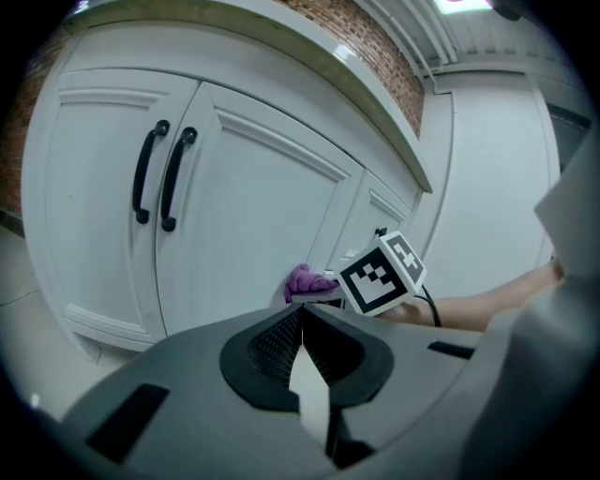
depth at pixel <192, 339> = 4.9 cm
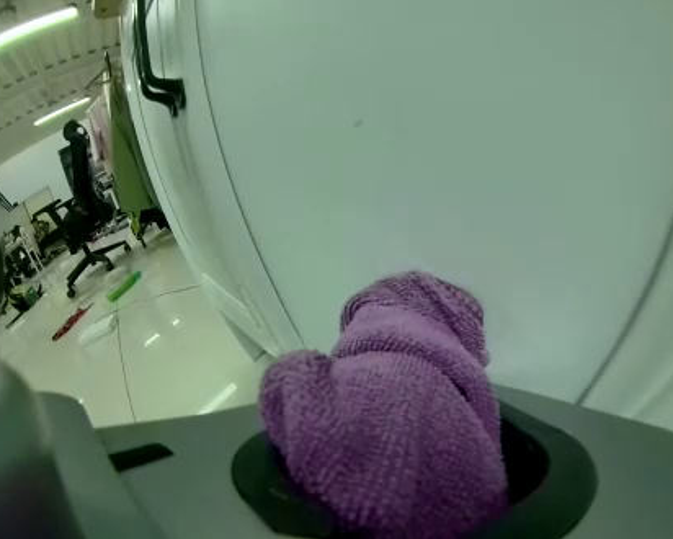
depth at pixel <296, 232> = 12.1 cm
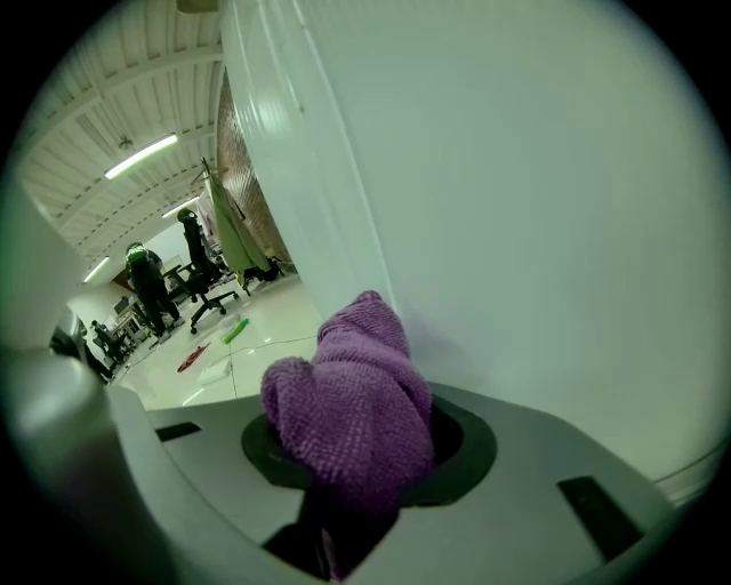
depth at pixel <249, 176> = 132.7 cm
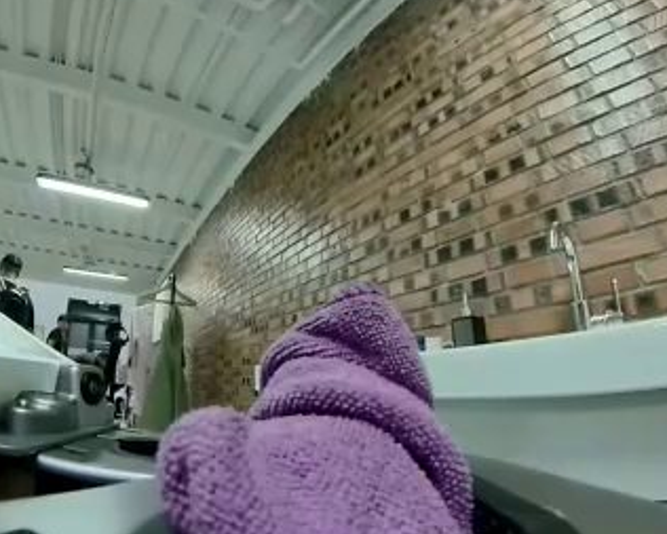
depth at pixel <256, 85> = 234.2 cm
